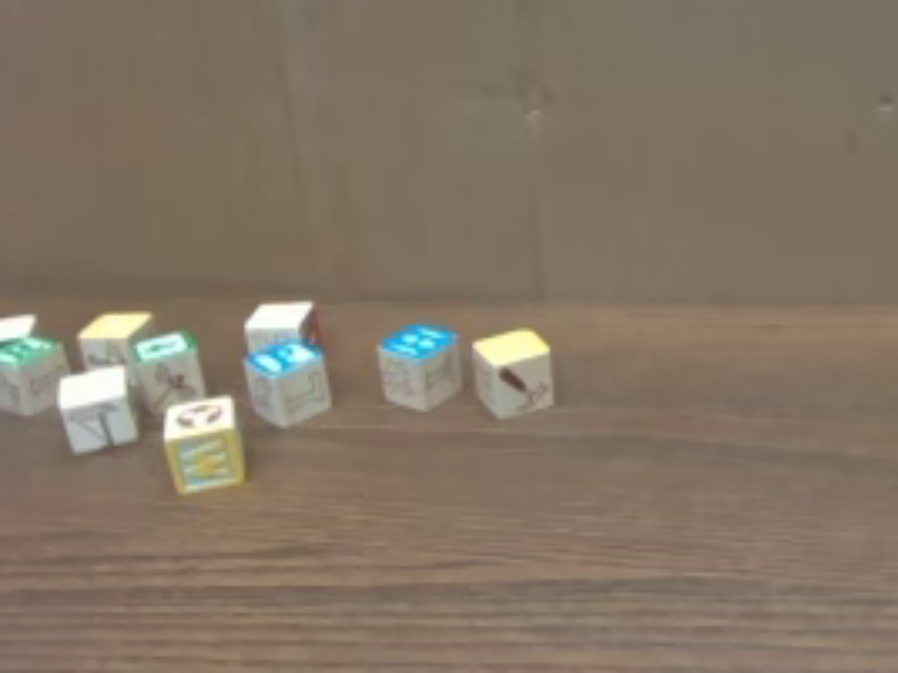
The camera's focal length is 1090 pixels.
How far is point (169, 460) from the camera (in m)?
0.516
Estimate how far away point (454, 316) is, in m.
0.654
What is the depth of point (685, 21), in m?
0.577
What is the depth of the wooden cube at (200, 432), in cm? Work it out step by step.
Physical span ≈ 3.8 cm
Edges: (195, 403), (211, 485)
Span in the image = √((211 − 195)² + (485 − 403)²) = 84 px
Depth = focal length × physical span ÷ span in the image = 1090 × 3.8 ÷ 84 = 49.3 cm
